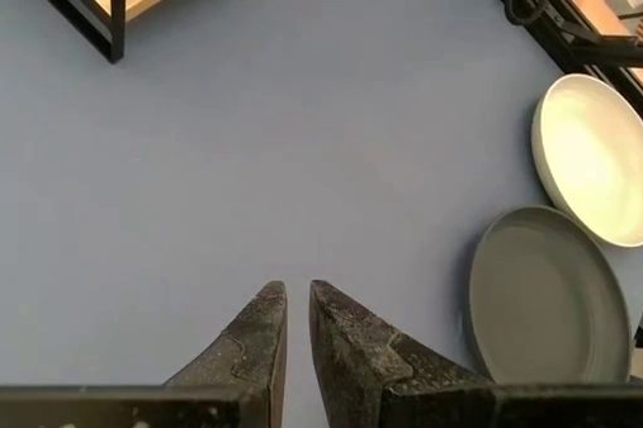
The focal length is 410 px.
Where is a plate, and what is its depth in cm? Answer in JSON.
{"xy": [597, 163], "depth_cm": 45.7}
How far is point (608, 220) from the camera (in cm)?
43.4
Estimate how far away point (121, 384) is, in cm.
24.5
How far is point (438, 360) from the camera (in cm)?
6.5
